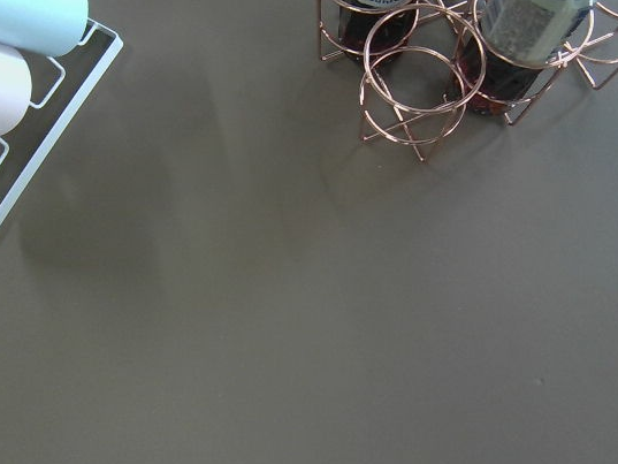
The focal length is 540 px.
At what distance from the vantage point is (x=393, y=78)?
19.72 inches

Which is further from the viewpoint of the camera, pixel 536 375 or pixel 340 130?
pixel 340 130

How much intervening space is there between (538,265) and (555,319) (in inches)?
1.87

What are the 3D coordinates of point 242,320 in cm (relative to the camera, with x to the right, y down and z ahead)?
(-5.7, 7.6, 45.7)

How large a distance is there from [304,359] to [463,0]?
37.0cm

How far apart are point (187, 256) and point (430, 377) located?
233 mm

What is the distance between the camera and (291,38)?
514 millimetres

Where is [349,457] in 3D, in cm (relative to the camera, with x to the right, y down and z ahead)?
(3.3, 18.2, 42.9)

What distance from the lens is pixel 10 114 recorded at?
41.9 centimetres

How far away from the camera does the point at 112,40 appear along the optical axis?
0.520m

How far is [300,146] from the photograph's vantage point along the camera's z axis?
19.28 inches

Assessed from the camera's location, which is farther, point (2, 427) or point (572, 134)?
point (572, 134)

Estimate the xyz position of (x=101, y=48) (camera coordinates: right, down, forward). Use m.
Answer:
(-0.197, -0.174, 0.517)

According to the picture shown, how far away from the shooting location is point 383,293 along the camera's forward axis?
45.7cm

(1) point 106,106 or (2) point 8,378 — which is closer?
(2) point 8,378

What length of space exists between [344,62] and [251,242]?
0.628ft

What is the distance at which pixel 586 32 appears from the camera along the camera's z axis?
503 millimetres

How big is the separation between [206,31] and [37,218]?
0.766 ft

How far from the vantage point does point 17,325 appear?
464 millimetres

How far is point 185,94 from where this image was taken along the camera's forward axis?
0.505m

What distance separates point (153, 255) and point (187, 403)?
130mm
